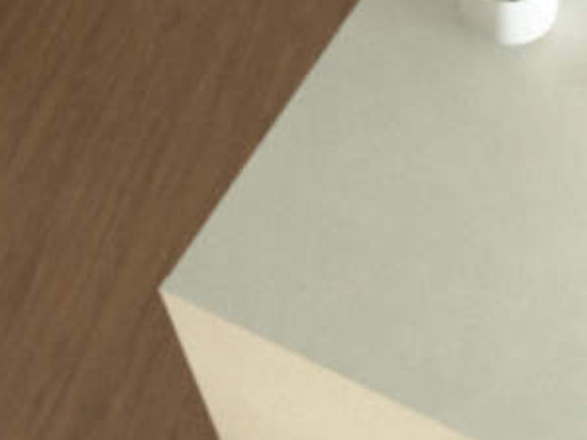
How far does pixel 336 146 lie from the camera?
2.324ft

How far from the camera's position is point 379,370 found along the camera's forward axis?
24.91 inches

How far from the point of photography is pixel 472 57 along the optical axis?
73.3 cm

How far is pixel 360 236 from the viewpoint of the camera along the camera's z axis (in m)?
0.68
